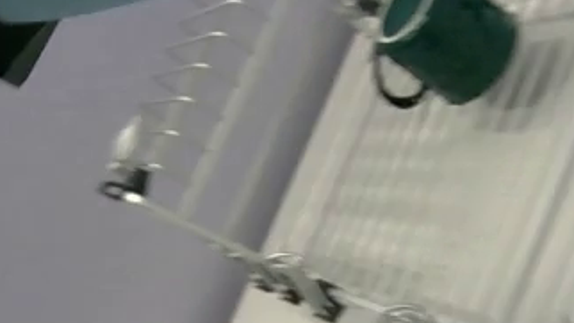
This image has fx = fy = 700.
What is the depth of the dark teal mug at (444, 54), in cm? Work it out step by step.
True size ≈ 11.1 cm
Edge pixels: (383, 4), (487, 89)
Apparent size = sqrt((487 - 383)^2 + (89 - 4)^2) = 134 px
Distance from the camera = focal length * true size / apparent size = 700 * 11.1 / 134 = 58.0 cm
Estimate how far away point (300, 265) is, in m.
0.583
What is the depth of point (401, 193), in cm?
69.0
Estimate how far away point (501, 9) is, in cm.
55.6
